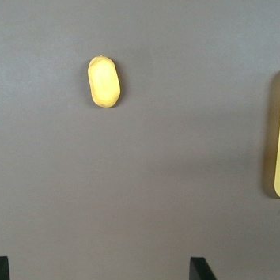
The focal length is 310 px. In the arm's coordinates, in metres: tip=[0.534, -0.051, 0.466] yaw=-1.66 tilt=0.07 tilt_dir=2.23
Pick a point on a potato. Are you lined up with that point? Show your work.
Potato: pixel (103, 82)
Where the gripper would land: (126, 161)
Error right in the picture ≈ -0.037 m
Error up in the picture ≈ 0.150 m
Picture right, in the arm's axes = (cos(yaw), sin(yaw)) = (cos(-1.66), sin(-1.66)) = (-0.089, -0.996)
Picture up, in the arm's axes = (-sin(yaw), cos(yaw)) = (0.996, -0.089)
Move = error right * picture right + error up * picture up = -0.037 * (-0.089, -0.996) + 0.150 * (0.996, -0.089) = (0.153, 0.024) m
New position = tip + move = (0.534, -0.051) + (0.153, 0.024) = (0.687, -0.027) m
Distance to move = sqrt(0.153^2 + 0.024^2) = 0.155 m
Lined up (within 0.02 m)? 0.155 >= 0.02, so no
